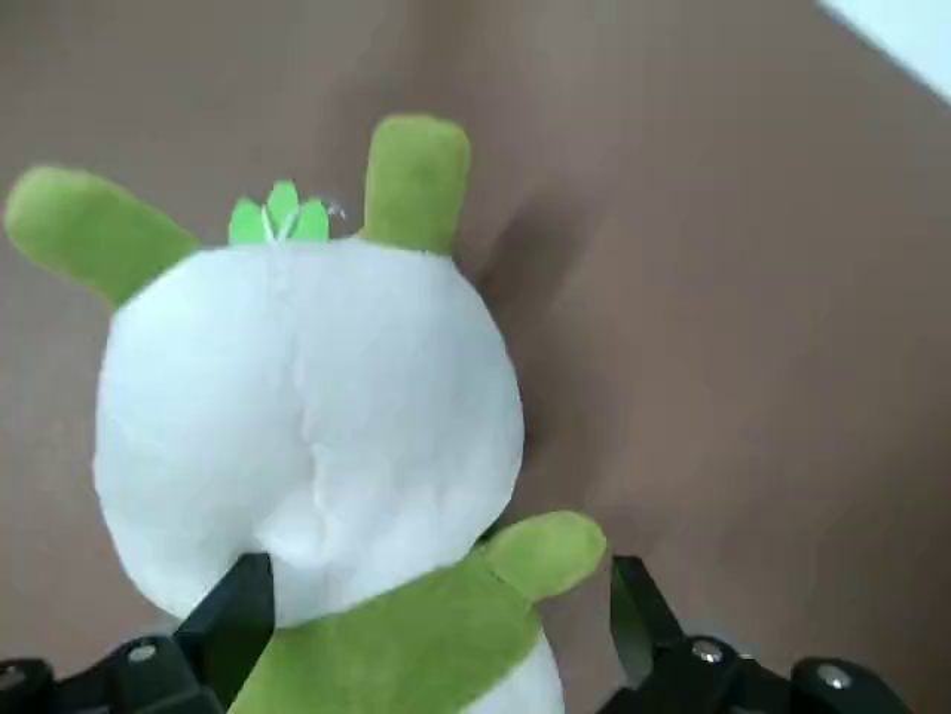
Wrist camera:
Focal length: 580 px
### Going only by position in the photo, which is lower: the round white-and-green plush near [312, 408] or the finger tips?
the finger tips

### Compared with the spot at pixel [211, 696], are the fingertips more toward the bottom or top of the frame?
top

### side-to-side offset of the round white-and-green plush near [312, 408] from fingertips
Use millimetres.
left by 34 mm

